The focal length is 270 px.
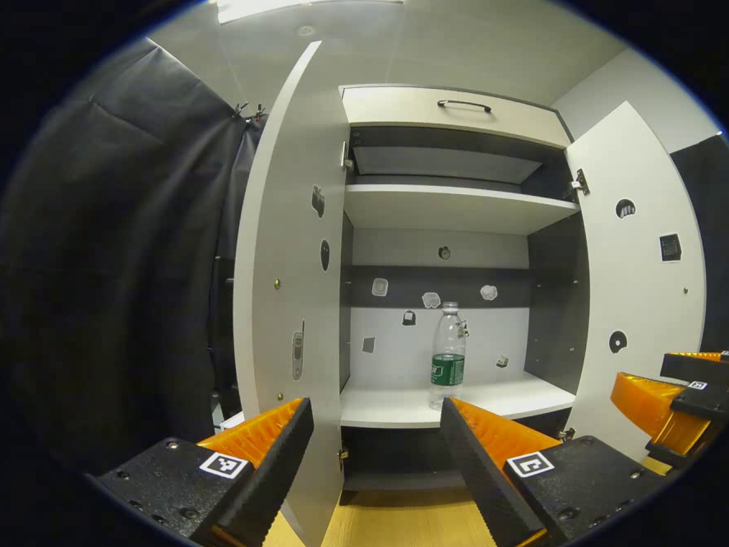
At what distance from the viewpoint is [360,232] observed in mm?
674

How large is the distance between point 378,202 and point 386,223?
5.25 inches

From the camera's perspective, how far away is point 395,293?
0.653m

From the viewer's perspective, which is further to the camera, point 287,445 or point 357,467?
point 357,467

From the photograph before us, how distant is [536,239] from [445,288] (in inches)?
11.57

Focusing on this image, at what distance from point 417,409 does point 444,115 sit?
657mm

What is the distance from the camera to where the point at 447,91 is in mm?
433

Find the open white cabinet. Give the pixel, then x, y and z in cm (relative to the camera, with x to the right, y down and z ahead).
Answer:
[428,400], at (12.1, 27.6, 43.7)

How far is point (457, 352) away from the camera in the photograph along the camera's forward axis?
41.6 cm

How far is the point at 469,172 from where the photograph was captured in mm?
622

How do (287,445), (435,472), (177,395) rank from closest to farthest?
1. (287,445)
2. (435,472)
3. (177,395)

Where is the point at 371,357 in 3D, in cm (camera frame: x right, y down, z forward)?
(1.6, 24.4, 64.3)

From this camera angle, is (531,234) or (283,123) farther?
(531,234)

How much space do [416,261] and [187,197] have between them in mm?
668

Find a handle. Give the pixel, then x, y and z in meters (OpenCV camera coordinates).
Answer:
(463, 104), at (0.205, -0.418, 0.424)

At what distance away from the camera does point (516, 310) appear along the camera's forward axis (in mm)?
622

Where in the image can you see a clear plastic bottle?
[447, 356]

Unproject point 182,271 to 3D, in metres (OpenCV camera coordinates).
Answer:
(-0.489, -0.012, 0.585)

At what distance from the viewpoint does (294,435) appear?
0.346 feet

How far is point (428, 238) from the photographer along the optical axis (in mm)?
659
